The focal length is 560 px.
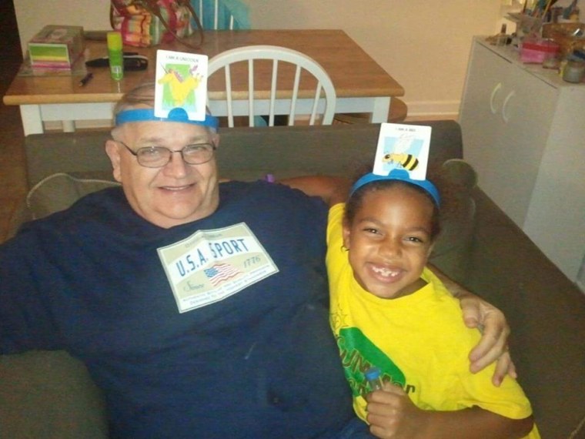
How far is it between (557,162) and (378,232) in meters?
1.61

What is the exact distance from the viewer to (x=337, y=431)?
3.98 feet

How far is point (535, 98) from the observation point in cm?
245

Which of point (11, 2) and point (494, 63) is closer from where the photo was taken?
point (494, 63)

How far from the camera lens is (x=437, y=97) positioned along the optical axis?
432 cm

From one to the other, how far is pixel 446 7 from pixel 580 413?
3.55 metres

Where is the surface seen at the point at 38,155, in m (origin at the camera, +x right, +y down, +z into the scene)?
(-0.69, -0.18, 1.53)

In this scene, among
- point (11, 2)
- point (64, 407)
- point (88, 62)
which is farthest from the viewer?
point (11, 2)

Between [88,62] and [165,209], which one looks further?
[88,62]

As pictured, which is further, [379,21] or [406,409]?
[379,21]

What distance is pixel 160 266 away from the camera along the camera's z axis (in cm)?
117

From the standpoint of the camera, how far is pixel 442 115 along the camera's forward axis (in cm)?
437

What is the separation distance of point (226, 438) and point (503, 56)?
232 cm

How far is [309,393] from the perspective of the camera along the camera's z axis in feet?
3.91

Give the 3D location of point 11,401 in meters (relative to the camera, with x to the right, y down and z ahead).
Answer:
(-0.49, 0.32, 0.98)

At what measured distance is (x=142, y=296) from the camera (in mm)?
1132

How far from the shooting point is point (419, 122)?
62.4 inches

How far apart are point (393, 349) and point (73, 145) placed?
1016mm

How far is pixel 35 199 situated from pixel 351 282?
2.69ft

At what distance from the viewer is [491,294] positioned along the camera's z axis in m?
1.37

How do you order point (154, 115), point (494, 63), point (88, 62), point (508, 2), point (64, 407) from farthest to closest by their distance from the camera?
point (508, 2)
point (494, 63)
point (88, 62)
point (154, 115)
point (64, 407)

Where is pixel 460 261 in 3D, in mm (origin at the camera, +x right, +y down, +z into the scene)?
(452, 113, 1500)

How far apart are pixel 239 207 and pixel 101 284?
354 millimetres
